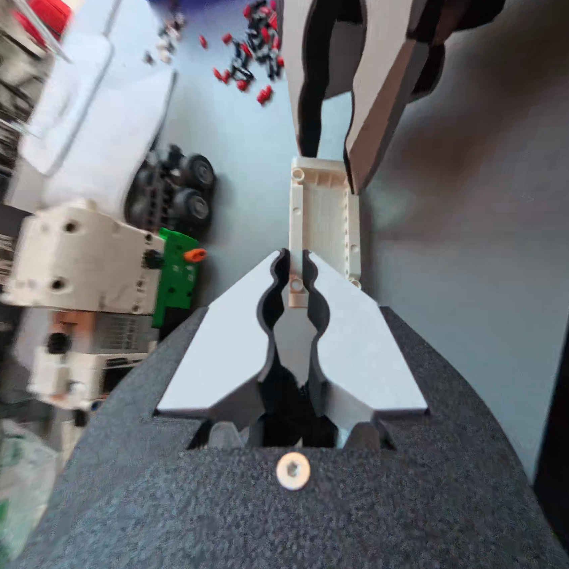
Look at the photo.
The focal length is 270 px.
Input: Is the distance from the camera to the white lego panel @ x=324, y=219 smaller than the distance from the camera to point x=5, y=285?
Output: Yep
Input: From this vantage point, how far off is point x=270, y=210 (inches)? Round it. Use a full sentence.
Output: The estimated depth of point x=270, y=210 from the camera is 8 in.
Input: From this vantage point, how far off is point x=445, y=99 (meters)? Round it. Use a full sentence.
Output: Point x=445, y=99 has a depth from the camera of 0.16 m.
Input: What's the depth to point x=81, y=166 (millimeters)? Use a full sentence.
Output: Relative to the camera, point x=81, y=166 sits at a depth of 356 mm.
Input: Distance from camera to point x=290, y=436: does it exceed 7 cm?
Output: Yep
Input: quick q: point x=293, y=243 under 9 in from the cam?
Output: Yep
